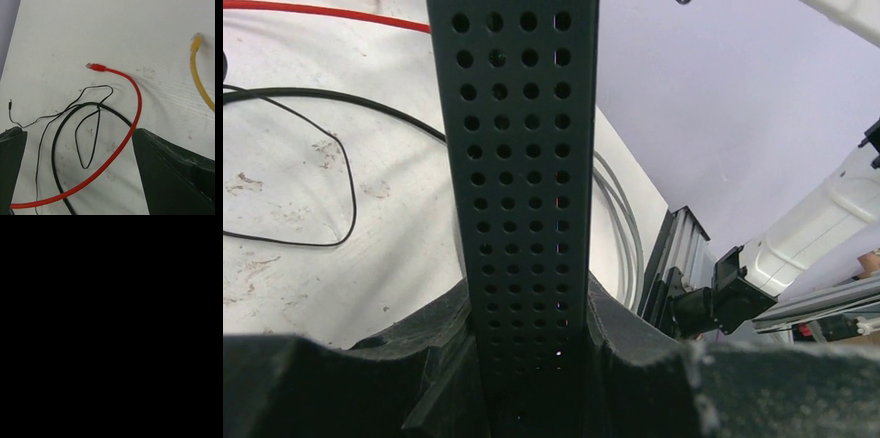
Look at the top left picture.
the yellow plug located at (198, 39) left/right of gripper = right
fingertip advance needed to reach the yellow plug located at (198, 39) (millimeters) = 165
